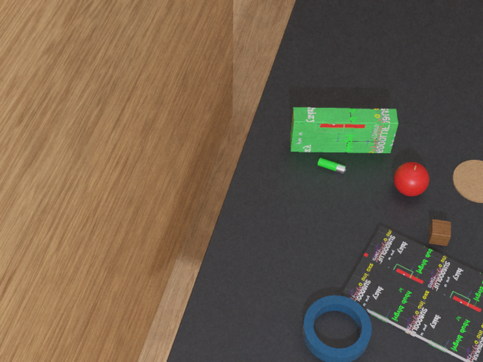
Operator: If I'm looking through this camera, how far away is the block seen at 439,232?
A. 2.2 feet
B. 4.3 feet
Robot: B
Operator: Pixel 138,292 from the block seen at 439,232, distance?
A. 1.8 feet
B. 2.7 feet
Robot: B
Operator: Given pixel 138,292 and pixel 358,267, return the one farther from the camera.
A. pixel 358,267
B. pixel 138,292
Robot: B
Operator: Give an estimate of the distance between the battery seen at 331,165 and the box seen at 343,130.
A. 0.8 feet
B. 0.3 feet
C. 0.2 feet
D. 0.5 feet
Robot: C
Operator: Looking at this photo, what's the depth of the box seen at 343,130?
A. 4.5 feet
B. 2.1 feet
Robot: A
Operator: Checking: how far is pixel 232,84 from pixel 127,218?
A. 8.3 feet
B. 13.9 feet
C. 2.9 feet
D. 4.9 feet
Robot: C
